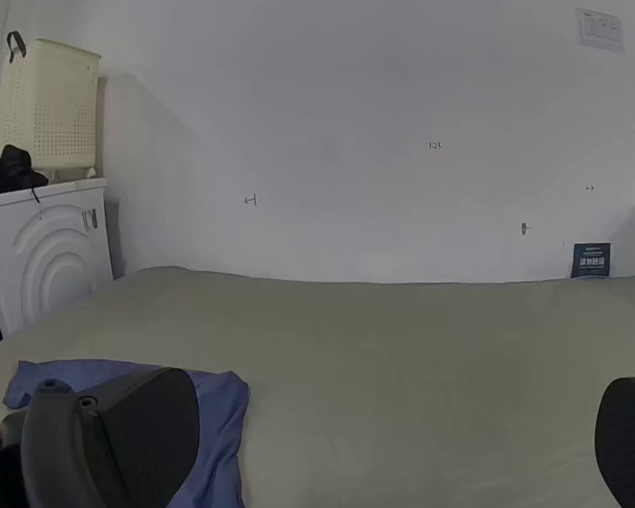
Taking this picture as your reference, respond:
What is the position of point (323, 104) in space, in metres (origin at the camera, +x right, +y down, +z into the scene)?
(0.007, -0.470, 1.070)

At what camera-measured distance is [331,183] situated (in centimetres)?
112.3

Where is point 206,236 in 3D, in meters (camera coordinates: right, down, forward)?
(-0.394, -0.054, 1.238)

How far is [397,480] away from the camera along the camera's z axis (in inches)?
14.25

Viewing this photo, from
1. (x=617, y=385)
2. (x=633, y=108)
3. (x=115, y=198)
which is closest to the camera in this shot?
(x=617, y=385)

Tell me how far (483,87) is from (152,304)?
1091 millimetres

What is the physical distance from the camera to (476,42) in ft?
2.781

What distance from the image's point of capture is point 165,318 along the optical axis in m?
0.803

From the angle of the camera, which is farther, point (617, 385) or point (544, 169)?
point (544, 169)

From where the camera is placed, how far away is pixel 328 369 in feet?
1.980

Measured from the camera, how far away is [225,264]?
127.3 cm

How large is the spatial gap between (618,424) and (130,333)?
2.723 feet

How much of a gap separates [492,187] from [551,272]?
360 mm

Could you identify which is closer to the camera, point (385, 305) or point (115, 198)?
point (385, 305)

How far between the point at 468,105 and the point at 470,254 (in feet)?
1.492

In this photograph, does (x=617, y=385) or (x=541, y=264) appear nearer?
(x=617, y=385)

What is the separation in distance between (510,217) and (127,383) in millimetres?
1092

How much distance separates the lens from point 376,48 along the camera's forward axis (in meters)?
0.955

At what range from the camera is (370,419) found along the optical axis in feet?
1.555

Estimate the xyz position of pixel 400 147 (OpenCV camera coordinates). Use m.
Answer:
(0.236, -0.311, 0.987)

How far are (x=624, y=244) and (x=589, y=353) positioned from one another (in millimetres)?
680

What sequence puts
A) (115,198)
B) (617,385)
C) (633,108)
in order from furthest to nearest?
(115,198)
(633,108)
(617,385)

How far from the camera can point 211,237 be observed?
1.241 m
